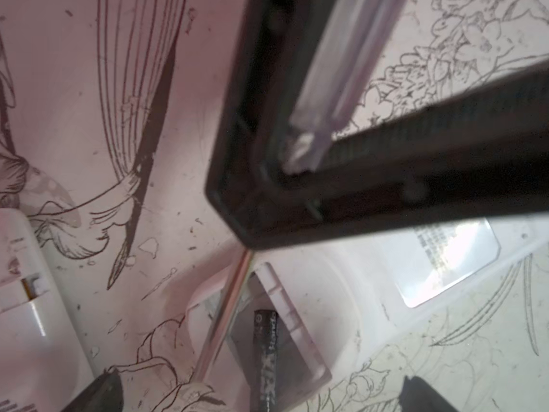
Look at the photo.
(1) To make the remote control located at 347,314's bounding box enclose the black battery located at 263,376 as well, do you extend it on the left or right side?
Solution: left
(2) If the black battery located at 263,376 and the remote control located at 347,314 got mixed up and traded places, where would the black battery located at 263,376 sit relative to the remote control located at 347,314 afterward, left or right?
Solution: right
